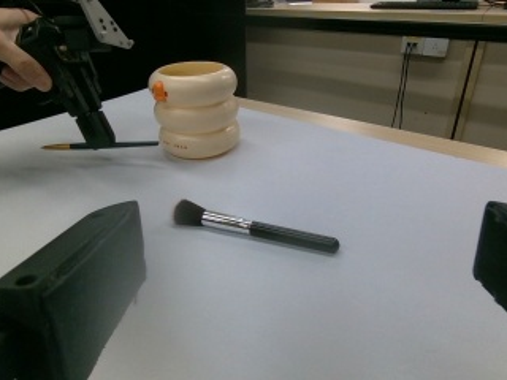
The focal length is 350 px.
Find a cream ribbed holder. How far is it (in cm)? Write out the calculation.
Position in the image: (190, 86)
Edge pixels: (154, 112), (238, 107)
Span in pixels = √((238 - 154)² + (112 - 107)²) = 84 px
Physical span ≈ 9.7 cm
Depth = focal length × physical span / span in pixels = 350 × 9.7 / 84 = 40.4 cm
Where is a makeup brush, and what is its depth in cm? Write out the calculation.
Position in the image: (190, 216)
Edge pixels: (174, 210), (338, 241)
Span in pixels = √((338 - 174)² + (241 - 210)²) = 167 px
Physical span ≈ 14.3 cm
Depth = focal length × physical span / span in pixels = 350 × 14.3 / 167 = 30.0 cm
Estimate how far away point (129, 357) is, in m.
0.20
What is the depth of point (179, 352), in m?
0.20
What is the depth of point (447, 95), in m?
1.38
